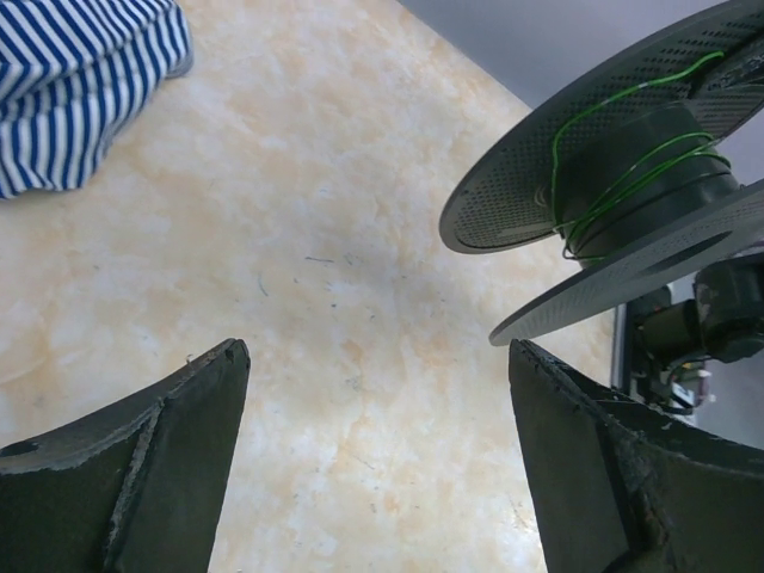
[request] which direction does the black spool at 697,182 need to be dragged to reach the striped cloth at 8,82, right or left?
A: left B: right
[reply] A
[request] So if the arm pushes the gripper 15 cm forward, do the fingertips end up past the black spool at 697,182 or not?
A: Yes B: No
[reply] A
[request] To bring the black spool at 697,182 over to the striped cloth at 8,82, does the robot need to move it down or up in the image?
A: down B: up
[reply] B
